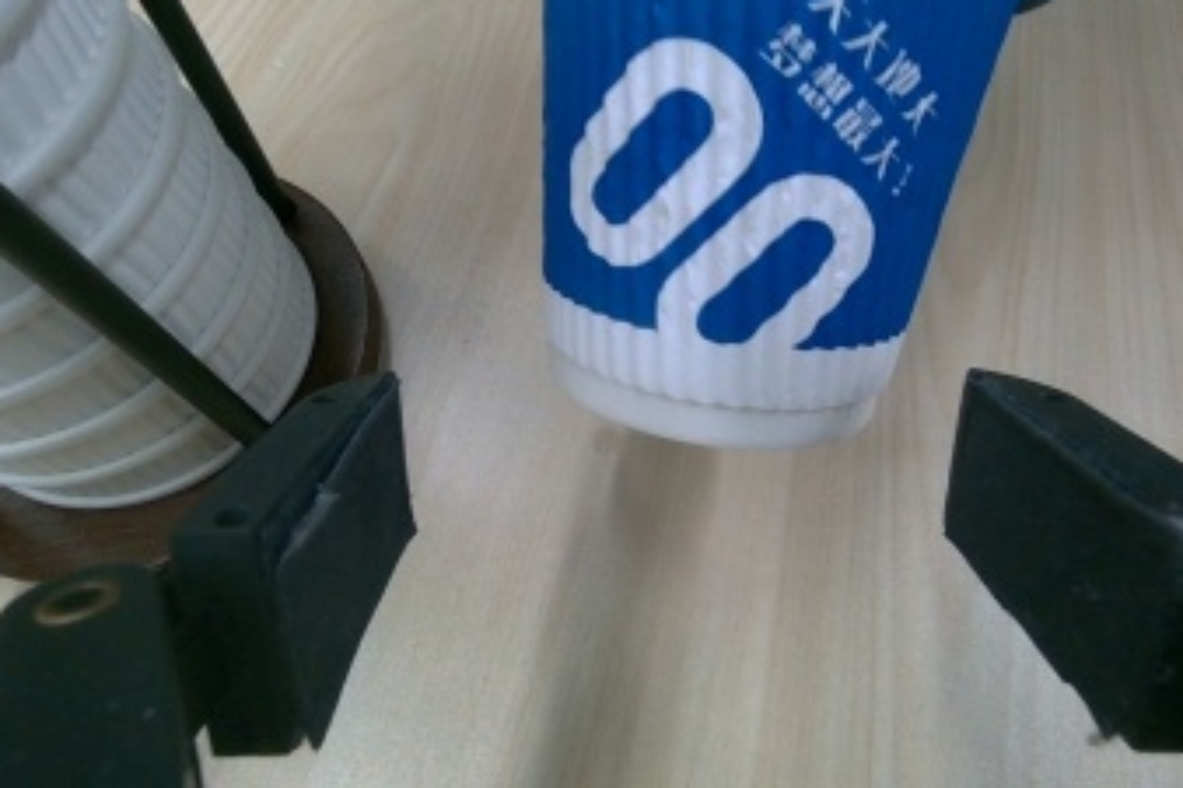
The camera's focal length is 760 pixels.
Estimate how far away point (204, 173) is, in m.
0.129
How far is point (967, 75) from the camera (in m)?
0.092
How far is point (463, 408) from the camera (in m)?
0.178
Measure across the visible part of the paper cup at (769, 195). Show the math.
Actual size ≈ 5.4 cm
Edges: (548, 193), (947, 198)
Apparent size = √((947 − 548)² + (198 − 193)²) = 399 px
